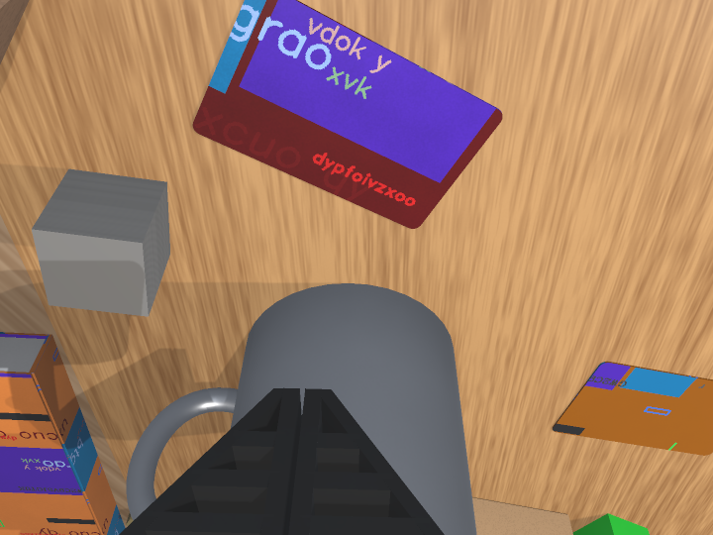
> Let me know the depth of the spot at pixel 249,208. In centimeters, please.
23.4 centimeters
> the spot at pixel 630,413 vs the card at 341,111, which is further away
the spot at pixel 630,413
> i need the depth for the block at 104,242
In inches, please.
8.0 inches
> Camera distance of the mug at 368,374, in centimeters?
22.4 centimeters
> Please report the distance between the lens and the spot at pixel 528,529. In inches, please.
14.1 inches
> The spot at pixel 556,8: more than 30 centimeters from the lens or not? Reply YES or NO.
NO
